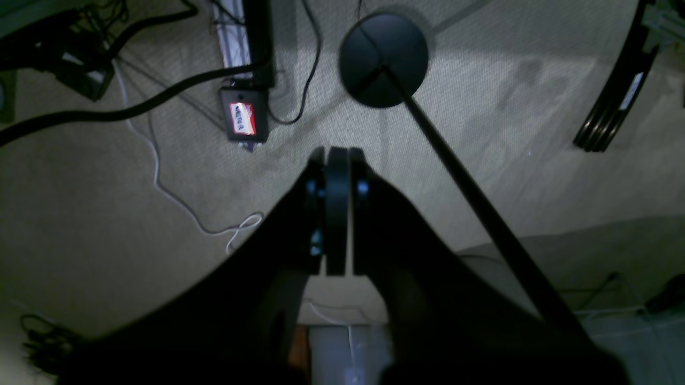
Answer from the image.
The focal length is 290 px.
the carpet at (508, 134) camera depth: 18.8 inches
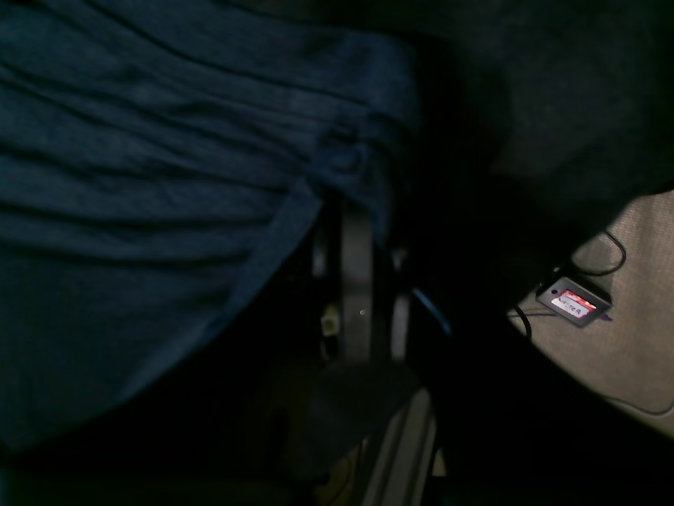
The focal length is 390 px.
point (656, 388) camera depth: 36.2 inches
